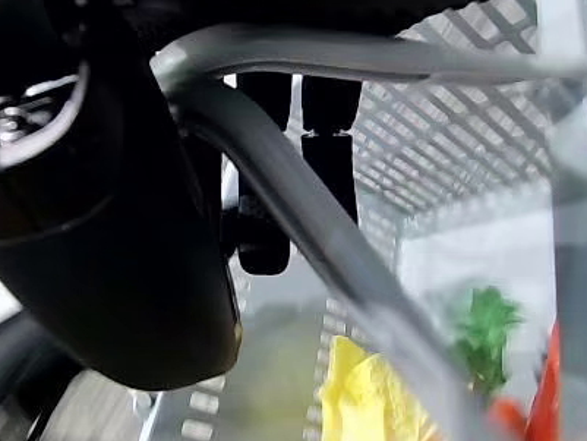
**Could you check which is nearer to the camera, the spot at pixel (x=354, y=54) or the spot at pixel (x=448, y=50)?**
The spot at pixel (x=354, y=54).

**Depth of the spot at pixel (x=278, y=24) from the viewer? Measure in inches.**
2.6 inches.

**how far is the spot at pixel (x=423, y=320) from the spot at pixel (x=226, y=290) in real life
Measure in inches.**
1.9 inches.

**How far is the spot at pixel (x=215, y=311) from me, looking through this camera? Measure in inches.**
3.1 inches.

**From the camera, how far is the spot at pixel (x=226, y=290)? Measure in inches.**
3.2 inches.

